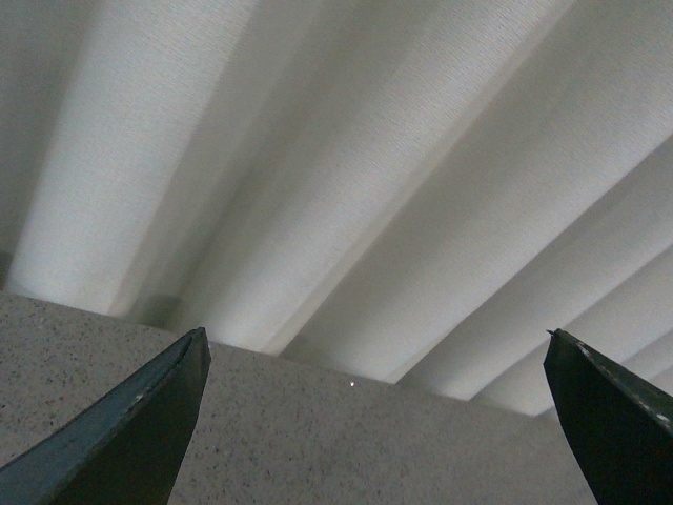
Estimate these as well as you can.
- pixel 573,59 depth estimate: 302mm
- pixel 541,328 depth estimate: 471mm
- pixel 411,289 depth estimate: 408mm
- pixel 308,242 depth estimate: 324mm
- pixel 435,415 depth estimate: 493mm
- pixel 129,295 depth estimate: 327mm
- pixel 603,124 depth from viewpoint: 315mm
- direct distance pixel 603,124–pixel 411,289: 207mm
